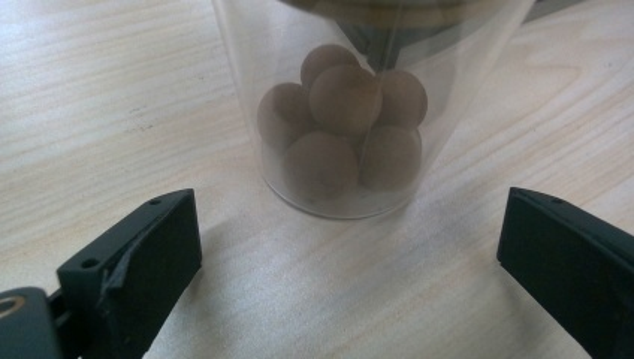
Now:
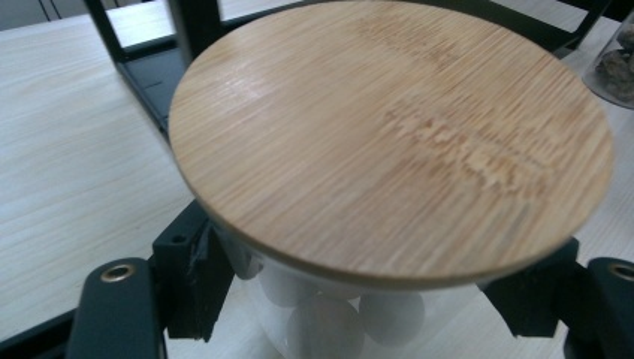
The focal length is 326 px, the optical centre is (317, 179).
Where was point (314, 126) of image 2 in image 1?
out of view
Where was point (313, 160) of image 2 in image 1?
out of view
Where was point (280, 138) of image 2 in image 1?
out of view
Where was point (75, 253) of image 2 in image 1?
[195, 49]
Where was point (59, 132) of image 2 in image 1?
out of view
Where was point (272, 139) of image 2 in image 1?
out of view
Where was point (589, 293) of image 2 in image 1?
on the gripper
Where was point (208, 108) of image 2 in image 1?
out of view
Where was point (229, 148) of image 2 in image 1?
out of view
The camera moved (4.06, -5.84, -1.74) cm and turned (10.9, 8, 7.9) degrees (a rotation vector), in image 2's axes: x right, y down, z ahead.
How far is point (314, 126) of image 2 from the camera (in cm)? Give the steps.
Same point in image 1: out of view, so can't triangulate
Depth ≈ 5.9 cm
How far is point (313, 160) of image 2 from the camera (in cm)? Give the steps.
Same point in image 1: out of view, so can't triangulate
Depth ≈ 5.4 cm
